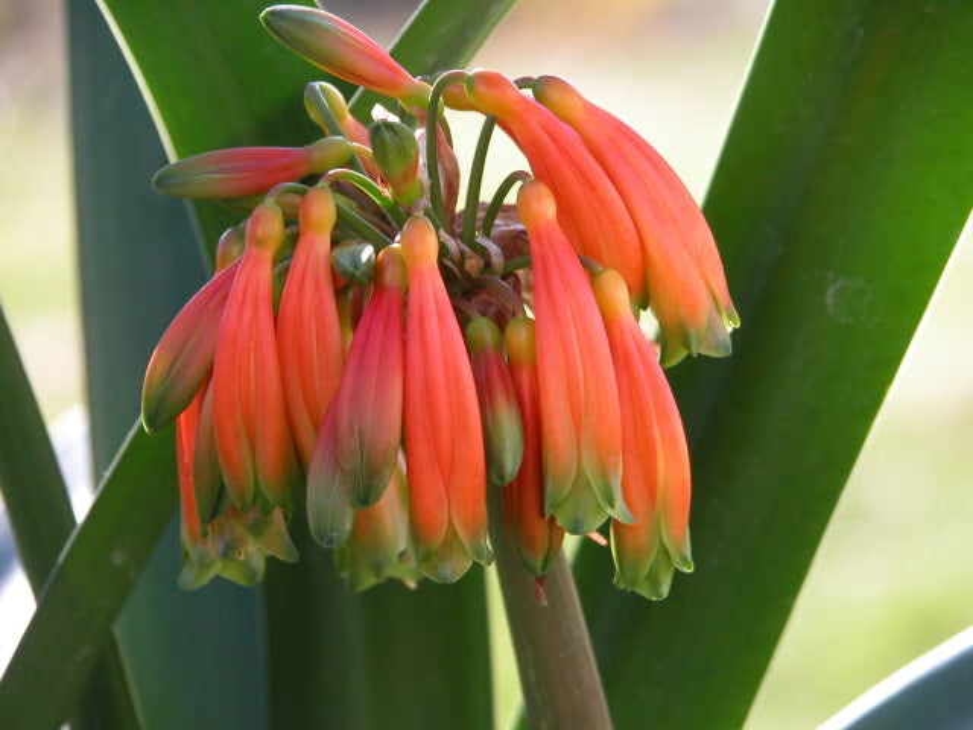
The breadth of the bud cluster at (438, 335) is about 6.0 cm.
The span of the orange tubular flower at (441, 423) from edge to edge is 0.7 cm.
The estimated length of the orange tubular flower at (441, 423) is 3.6 cm.
